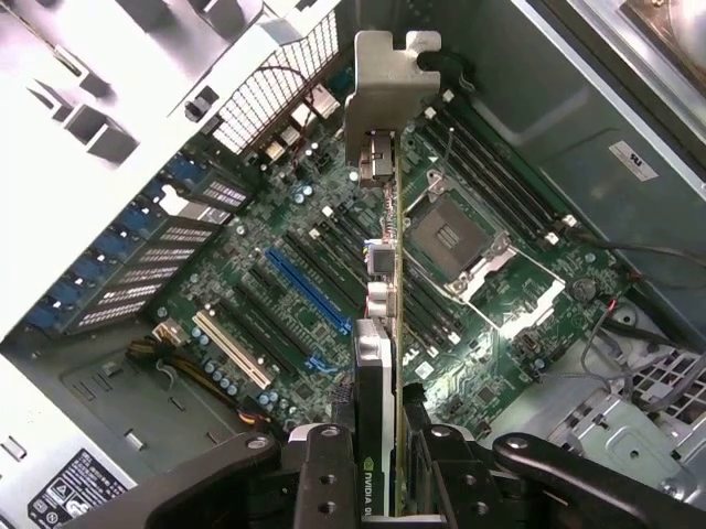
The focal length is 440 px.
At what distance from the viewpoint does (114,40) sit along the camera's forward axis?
383 millimetres

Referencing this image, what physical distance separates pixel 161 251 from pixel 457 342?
0.237 meters

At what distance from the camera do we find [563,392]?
1.263 ft

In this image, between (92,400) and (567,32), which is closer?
(567,32)

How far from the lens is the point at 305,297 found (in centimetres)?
37.4

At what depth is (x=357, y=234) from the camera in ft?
1.214

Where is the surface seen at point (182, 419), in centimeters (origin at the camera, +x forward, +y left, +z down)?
(31.5, 12.4, 10.9)

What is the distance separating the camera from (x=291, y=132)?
35.4 centimetres

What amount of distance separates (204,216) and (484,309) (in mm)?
240

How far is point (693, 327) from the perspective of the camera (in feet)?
1.210

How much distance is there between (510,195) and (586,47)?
157 mm

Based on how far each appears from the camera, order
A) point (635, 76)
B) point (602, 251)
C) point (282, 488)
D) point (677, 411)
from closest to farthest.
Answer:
point (282, 488) → point (635, 76) → point (677, 411) → point (602, 251)

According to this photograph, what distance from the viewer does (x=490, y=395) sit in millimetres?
375

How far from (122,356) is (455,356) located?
0.264 meters

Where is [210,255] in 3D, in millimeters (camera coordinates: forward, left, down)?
(375, 123, -13)

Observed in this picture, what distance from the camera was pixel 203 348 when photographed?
0.378m

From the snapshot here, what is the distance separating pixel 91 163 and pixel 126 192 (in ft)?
0.693

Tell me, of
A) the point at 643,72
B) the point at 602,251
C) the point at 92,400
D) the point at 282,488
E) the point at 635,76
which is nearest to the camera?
the point at 282,488

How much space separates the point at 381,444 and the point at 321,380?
250 millimetres

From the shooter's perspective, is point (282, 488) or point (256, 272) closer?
point (282, 488)

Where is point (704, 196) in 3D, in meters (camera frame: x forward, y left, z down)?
(0.222, -0.183, -0.038)

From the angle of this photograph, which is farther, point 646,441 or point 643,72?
point 643,72

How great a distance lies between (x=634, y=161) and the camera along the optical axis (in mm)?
259
